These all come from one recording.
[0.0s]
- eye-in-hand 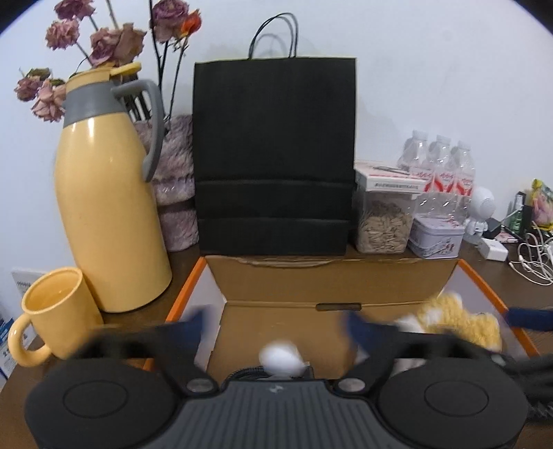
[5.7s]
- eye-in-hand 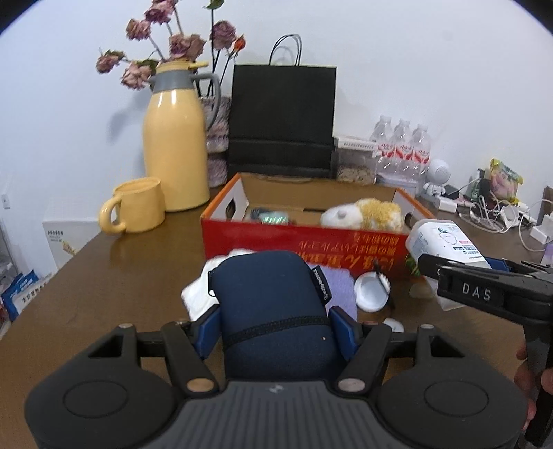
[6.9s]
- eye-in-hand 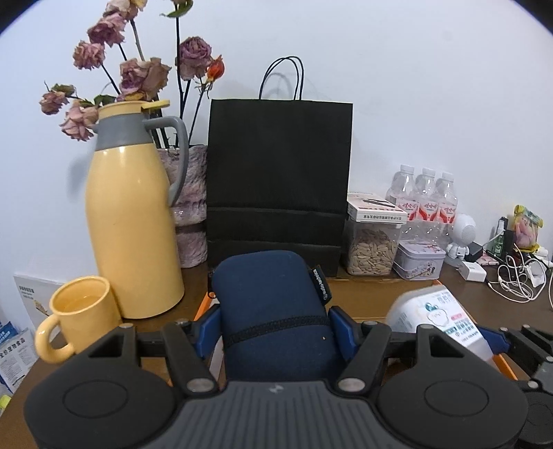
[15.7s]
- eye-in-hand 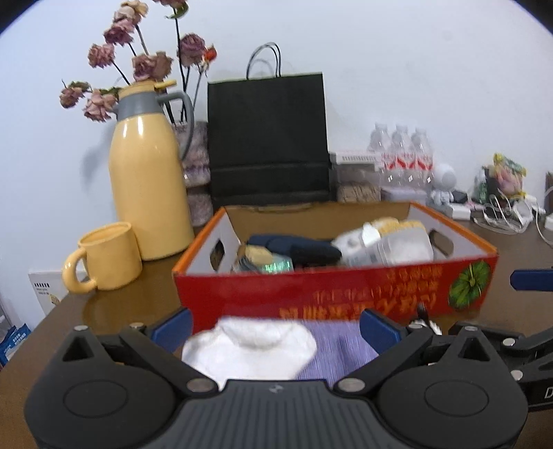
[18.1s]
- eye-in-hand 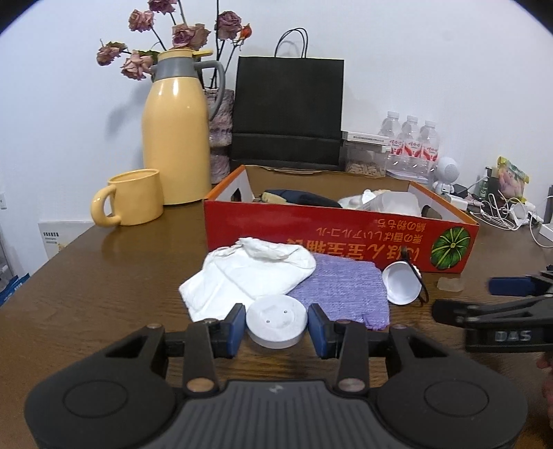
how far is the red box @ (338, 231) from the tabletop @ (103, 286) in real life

Approximately 0.261 metres

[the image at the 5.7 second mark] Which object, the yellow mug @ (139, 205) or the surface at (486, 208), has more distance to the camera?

The surface at (486, 208)

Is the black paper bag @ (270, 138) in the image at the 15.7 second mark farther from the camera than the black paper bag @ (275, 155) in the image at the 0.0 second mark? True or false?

True

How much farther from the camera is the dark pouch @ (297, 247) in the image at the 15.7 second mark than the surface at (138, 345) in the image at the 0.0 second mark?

0.207 metres

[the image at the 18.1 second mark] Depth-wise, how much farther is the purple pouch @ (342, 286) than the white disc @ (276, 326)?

Approximately 0.079 metres

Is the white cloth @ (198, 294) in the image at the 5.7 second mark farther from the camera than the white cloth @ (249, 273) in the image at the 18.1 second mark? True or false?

True

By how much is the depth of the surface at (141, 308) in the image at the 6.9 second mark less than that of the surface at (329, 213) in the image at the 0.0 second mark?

0.072 metres

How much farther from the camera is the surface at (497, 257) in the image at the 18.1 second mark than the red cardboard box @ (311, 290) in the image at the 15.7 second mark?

0.121 metres

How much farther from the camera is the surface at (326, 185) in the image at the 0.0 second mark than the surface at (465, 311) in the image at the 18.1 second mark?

0.255 metres

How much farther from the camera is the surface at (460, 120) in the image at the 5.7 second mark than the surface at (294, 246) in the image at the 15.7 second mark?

0.313 metres

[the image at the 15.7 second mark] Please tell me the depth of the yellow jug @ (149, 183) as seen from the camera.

Approximately 0.373 metres

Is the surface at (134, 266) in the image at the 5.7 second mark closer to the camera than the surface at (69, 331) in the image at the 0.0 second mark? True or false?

False

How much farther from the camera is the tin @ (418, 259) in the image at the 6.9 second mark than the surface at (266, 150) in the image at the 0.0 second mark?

0.099 metres

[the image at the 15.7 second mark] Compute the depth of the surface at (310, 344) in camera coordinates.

Approximately 0.175 metres

